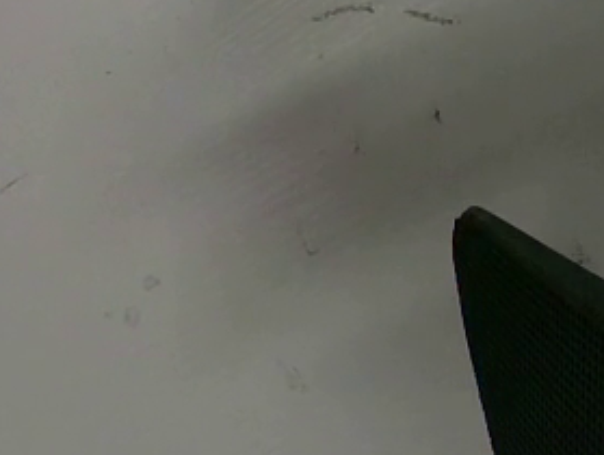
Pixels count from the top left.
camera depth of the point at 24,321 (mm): 273
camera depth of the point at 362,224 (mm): 238
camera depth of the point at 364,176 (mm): 231
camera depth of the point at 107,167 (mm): 241
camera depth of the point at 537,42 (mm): 207
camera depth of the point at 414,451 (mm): 274
